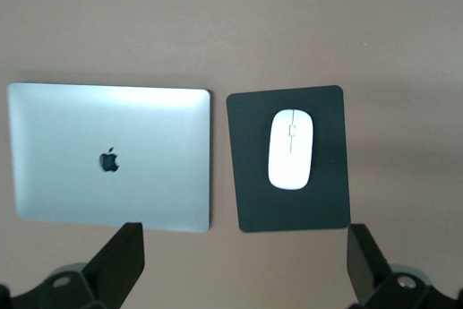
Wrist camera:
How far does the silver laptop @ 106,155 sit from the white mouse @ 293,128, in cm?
27.7 cm

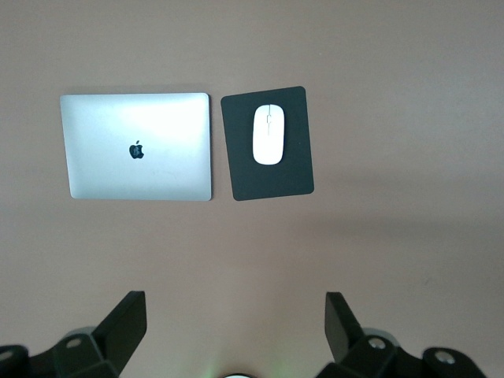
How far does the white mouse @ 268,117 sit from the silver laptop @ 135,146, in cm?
27.2 cm

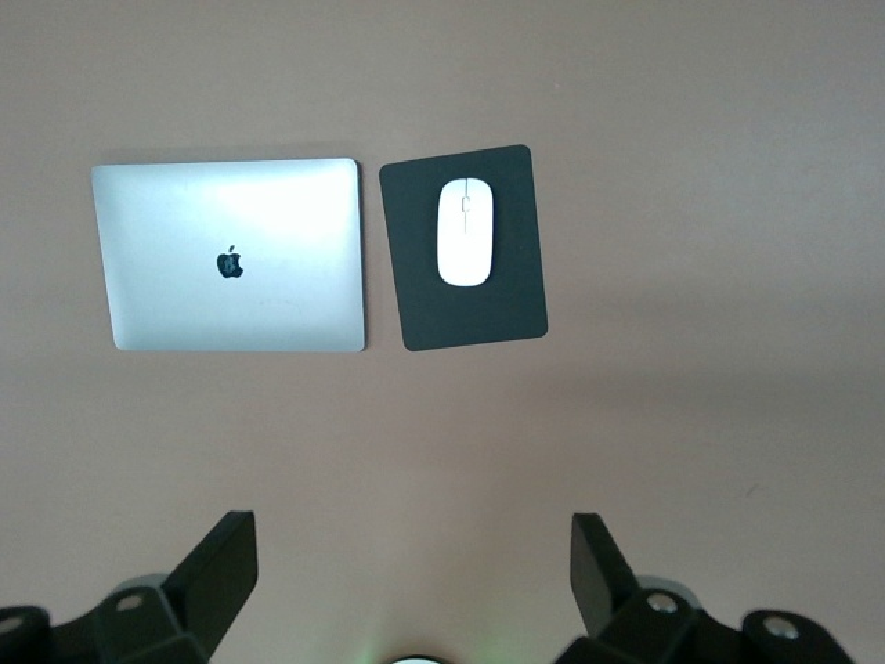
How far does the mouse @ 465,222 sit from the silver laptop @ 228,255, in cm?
26.8 cm

